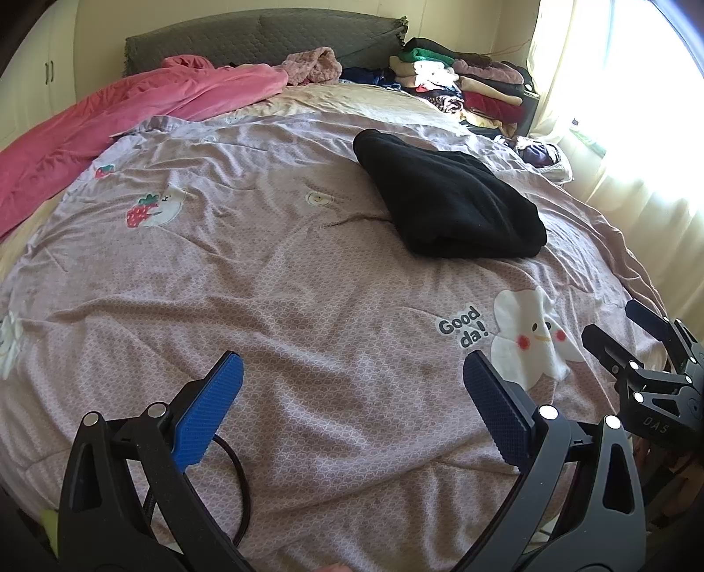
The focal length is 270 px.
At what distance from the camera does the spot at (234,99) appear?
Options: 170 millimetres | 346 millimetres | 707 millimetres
707 millimetres
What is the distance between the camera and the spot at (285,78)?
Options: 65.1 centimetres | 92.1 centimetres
92.1 centimetres
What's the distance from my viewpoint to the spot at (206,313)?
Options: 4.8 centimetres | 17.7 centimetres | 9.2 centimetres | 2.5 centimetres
17.7 centimetres
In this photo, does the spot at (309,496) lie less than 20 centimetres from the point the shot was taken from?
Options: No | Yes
Yes
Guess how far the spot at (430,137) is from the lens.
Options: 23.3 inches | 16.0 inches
23.3 inches
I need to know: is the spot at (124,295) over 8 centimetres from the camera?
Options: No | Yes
Yes
